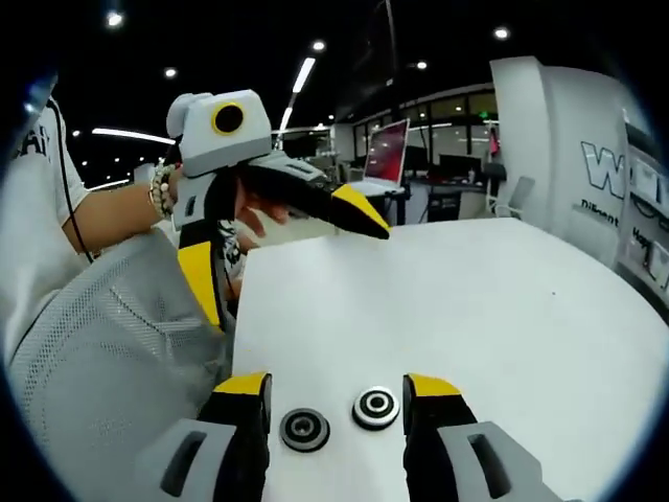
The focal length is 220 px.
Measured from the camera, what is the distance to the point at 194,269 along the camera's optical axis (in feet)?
0.33

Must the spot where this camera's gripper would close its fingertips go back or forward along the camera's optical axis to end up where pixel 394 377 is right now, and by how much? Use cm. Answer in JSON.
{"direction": "forward", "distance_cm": 8.6}

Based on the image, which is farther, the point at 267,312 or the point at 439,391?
the point at 267,312

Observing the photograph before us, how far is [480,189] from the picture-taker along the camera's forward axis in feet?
6.19

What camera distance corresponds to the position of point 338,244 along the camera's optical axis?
0.56m

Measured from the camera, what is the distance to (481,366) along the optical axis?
7.95 inches

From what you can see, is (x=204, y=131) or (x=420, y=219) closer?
(x=204, y=131)

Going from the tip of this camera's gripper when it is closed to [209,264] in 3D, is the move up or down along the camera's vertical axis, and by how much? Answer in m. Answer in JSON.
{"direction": "up", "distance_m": 0.063}

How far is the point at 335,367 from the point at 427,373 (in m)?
0.10

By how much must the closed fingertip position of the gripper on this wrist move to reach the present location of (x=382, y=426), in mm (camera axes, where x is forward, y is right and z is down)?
(29, 36, 78)

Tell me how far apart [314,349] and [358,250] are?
308mm

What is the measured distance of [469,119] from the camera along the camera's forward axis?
96.25 inches

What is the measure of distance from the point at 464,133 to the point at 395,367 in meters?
3.82

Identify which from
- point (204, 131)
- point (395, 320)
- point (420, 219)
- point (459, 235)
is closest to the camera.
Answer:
point (204, 131)

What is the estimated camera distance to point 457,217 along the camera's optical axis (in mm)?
2042

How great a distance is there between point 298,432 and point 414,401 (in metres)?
0.12

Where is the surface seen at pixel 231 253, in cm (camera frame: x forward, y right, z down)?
(70.8, -36.7, -4.5)

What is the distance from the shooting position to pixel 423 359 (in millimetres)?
228

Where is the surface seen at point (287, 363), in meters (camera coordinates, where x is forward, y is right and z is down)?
(0.236, -0.057, 0.113)

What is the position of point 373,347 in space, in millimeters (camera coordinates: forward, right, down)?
(253, 44, 98)

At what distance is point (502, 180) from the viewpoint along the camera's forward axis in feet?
5.64

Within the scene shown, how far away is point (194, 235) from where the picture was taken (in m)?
0.11

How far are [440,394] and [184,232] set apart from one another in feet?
0.53

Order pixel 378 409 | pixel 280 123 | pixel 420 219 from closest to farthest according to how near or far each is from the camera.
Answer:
pixel 378 409 < pixel 420 219 < pixel 280 123

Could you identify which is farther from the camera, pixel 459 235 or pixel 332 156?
pixel 332 156

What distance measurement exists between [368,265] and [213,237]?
0.36m

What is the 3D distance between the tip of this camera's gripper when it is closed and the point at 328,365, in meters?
0.12
